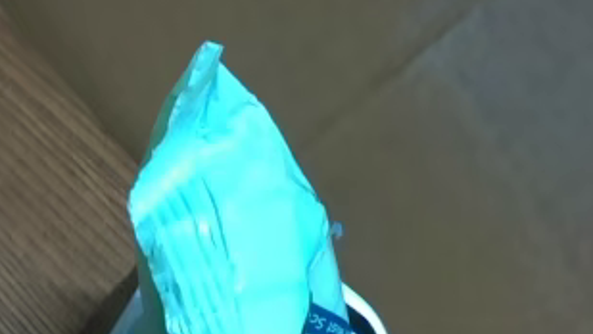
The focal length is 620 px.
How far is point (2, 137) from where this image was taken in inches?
10.04

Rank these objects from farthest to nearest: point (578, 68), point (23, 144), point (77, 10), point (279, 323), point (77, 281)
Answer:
point (77, 10)
point (23, 144)
point (77, 281)
point (578, 68)
point (279, 323)

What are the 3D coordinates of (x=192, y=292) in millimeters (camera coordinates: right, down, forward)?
(-12, 15, 72)

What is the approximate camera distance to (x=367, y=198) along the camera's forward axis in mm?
267

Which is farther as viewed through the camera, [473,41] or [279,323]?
[473,41]

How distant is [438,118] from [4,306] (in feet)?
0.571

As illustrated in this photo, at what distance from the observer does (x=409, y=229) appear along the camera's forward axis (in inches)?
10.37

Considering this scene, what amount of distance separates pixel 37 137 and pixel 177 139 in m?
0.213

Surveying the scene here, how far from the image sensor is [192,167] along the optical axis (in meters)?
0.078

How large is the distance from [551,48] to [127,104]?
187mm

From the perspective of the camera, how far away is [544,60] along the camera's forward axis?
21.9cm

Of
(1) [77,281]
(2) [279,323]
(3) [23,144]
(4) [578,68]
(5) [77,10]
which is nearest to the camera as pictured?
(2) [279,323]

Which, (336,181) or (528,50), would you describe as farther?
(336,181)

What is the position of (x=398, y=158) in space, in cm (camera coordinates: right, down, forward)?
(4.0, -0.3, 25.5)

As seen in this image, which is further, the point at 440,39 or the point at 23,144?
the point at 23,144

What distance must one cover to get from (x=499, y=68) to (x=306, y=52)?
0.075 m

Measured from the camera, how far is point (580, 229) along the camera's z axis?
0.233 m

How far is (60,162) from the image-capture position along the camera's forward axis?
0.880 feet

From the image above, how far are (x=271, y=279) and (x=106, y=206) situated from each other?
0.208m

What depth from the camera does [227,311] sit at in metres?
0.073

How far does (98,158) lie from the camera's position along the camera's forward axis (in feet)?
0.934

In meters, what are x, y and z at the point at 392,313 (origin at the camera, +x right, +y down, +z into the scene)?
(0.043, 0.066, 0.281)
